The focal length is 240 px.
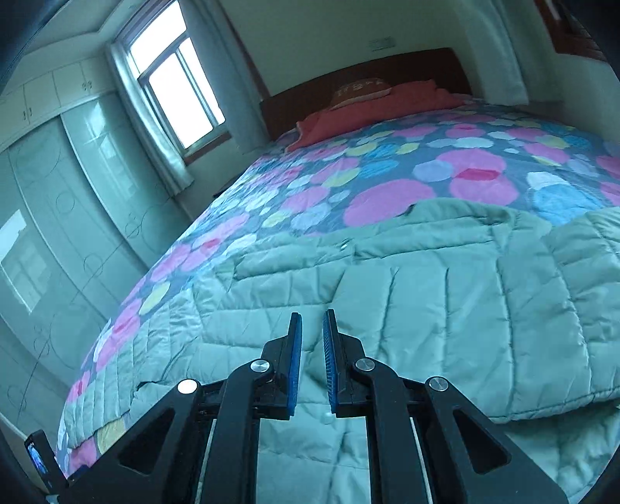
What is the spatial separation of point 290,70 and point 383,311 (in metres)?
1.805

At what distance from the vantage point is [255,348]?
22.4 centimetres

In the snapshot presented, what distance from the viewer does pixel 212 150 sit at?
1829 millimetres

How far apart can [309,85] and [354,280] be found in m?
1.619

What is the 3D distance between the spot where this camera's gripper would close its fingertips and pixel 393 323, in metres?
0.085

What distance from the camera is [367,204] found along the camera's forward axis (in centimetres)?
38.6

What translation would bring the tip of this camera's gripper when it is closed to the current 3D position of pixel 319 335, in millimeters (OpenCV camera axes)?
(4, 33, 84)

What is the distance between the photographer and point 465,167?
13.74 inches

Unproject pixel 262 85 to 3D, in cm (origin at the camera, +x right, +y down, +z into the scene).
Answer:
(-38.5, -130.6, 140.1)

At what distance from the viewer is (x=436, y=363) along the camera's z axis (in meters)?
0.140

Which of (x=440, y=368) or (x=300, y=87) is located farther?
(x=300, y=87)

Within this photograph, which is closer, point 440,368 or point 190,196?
point 440,368

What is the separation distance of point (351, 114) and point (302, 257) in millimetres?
1078

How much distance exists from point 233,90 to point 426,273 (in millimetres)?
1718

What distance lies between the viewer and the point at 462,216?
0.242 m

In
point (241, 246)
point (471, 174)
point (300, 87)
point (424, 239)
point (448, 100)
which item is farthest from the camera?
point (300, 87)

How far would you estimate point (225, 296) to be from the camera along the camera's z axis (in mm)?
308

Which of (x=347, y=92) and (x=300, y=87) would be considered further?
(x=300, y=87)

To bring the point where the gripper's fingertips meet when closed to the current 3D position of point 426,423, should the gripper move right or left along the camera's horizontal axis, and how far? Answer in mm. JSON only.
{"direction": "right", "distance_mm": 34}

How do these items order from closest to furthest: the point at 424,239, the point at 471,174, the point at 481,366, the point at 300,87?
the point at 481,366 < the point at 424,239 < the point at 471,174 < the point at 300,87

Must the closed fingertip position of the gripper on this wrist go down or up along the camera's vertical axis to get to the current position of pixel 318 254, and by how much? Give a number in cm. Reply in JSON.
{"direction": "up", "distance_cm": 4.4}

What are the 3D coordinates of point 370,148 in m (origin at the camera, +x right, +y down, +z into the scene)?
(0.170, -0.335, 0.644)

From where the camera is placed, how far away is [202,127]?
71.31 inches

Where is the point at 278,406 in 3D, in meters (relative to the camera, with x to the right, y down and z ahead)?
(-0.011, 0.045, 0.062)

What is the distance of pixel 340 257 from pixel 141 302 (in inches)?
19.97

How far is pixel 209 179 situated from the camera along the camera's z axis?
6.602 ft

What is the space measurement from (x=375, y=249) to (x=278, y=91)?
1737 mm
